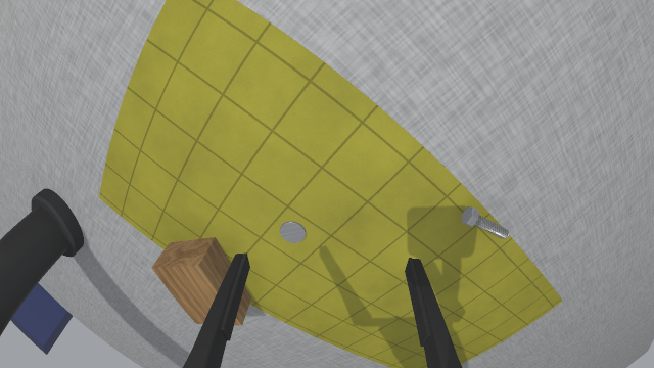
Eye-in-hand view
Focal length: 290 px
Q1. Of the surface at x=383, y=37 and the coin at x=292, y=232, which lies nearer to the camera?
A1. surface at x=383, y=37

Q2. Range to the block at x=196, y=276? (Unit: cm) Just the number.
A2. 19.9

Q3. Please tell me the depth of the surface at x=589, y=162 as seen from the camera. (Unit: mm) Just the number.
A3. 161

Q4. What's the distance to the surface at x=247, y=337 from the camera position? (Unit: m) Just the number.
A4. 0.299

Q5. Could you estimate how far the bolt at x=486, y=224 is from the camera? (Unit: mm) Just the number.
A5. 184

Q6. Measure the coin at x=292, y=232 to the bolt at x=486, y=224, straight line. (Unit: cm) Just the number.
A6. 14.4

